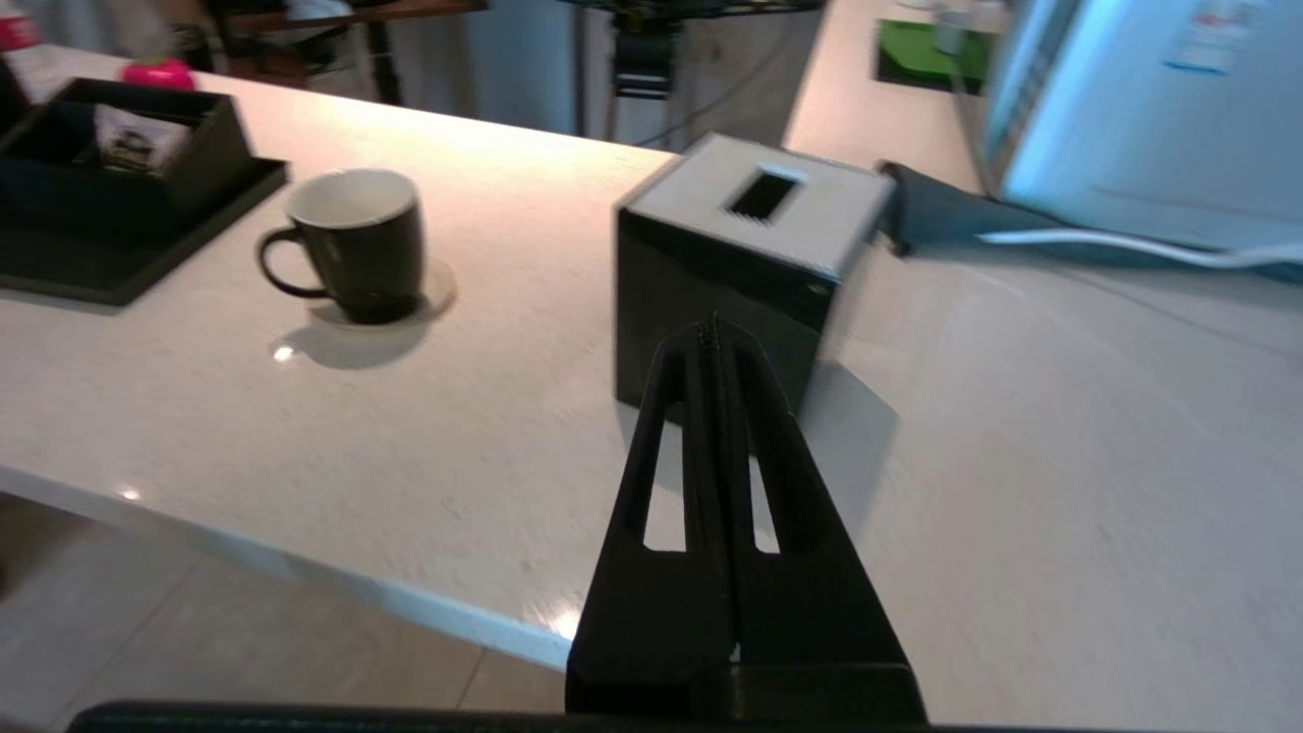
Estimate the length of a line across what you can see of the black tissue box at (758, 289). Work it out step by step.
True size ≈ 12.9 cm
Opposite edges: (614, 255), (837, 308)
Apparent size = sqrt((837 - 614)^2 + (308 - 255)^2) = 229 px
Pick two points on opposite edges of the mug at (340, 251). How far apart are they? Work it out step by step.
True size ≈ 10.5 cm
Opposite edges: (340, 171), (340, 309)
Apparent size = 309 - 171 = 138 px
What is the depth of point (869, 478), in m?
0.418
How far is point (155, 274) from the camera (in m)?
0.531
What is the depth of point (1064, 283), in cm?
59.5
